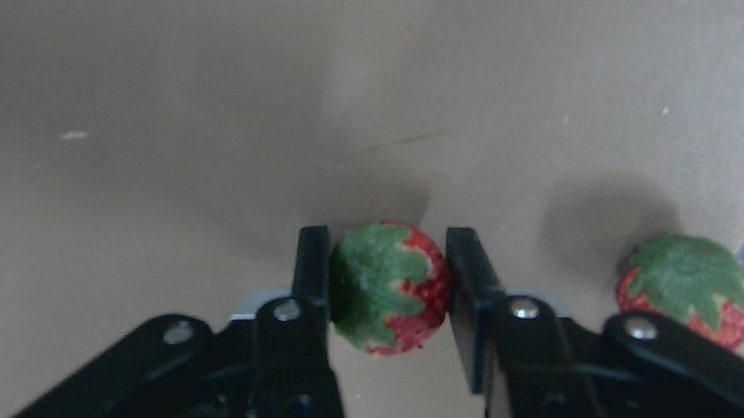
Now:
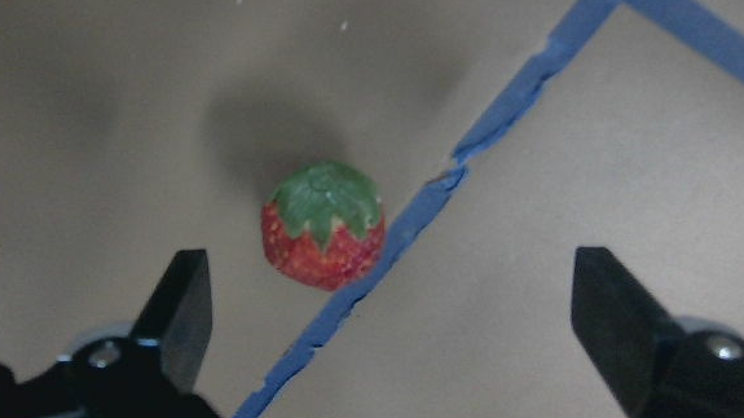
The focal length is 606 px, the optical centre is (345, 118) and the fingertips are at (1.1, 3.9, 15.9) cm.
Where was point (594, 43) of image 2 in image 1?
out of view
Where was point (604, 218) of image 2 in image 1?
out of view
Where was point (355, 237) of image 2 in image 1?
[739, 308]
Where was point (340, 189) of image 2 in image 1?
[709, 267]
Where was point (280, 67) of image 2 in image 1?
[609, 165]
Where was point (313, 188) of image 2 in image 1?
[681, 272]
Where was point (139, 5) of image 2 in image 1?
[475, 150]
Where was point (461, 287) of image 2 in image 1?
out of view
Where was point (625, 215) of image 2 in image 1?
out of view
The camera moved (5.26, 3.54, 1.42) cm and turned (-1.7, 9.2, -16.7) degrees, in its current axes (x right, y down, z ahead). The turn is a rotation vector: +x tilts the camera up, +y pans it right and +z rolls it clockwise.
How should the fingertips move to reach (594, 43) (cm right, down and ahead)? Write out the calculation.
In image 1: out of view, so can't triangulate
Estimated depth: about 15.3 cm
Right of the camera = (x - centre x) * depth / focal length = (594 - 345) * 15.3 / 606 = 6.3 cm
Down from the camera = (y - centre y) * depth / focal length = (43 - 118) * 15.3 / 606 = -1.9 cm
From the fingertips = (right, down, depth) - fingertips = (6.3, -1.9, 15.3) - (1.1, 3.9, 15.9) = (5.2, -5.8, -0.6) cm
If I closed now, would that point be between the fingertips? no
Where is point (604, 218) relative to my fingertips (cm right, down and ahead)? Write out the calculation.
In image 1: out of view, so can't triangulate
Estimated depth: about 18.4 cm
Right of the camera = (x - centre x) * depth / focal length = (604 - 345) * 18.4 / 606 = 7.9 cm
Down from the camera = (y - centre y) * depth / focal length = (218 - 118) * 18.4 / 606 = 3.0 cm
From the fingertips = (right, down, depth) - fingertips = (7.9, 3.0, 18.4) - (1.1, 3.9, 15.9) = (6.8, -0.9, 2.5) cm
If I closed now, would that point be between the fingertips? no
